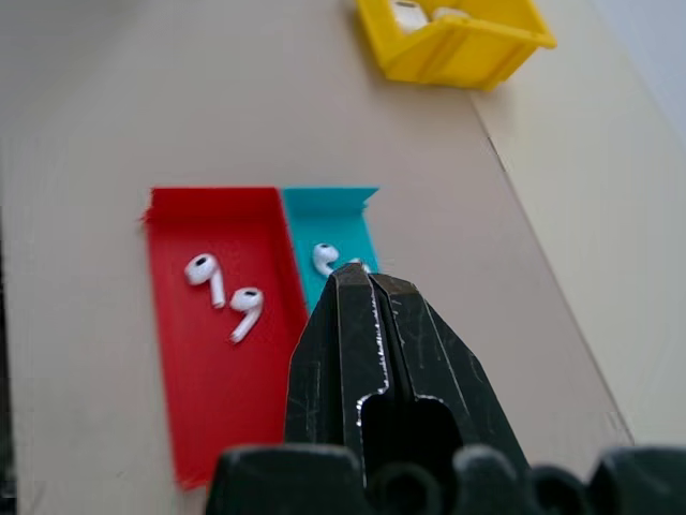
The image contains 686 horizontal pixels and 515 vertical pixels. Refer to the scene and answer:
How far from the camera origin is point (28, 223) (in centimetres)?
22.7

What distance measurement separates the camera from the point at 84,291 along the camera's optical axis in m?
0.224

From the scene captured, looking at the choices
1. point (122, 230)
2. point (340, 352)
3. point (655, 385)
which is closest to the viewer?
point (340, 352)

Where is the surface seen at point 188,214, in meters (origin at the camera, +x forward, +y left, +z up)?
(0.251, 0.089, 0.025)

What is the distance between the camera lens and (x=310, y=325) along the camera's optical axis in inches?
2.85

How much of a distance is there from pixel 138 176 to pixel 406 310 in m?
0.241

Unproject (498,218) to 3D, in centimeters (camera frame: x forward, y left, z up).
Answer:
(38.5, -14.6, 3.4)

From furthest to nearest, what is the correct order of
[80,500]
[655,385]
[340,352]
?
[655,385]
[80,500]
[340,352]

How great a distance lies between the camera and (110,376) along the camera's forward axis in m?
0.212

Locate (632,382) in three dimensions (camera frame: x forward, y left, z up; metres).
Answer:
(0.359, -0.253, -0.109)

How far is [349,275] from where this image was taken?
0.268 feet

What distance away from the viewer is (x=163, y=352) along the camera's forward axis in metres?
0.224

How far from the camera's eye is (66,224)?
0.235 meters

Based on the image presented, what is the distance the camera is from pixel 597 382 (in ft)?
1.128

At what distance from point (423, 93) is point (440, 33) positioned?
0.077m

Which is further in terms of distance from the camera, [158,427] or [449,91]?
[449,91]

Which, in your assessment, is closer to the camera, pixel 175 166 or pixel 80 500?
pixel 80 500

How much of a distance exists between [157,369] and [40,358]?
54 millimetres

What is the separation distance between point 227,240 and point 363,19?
25.8 centimetres

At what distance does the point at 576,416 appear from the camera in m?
0.319

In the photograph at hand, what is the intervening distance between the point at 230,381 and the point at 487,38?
1.153 ft

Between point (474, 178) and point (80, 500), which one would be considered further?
point (474, 178)

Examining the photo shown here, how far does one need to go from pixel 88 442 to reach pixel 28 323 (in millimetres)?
66
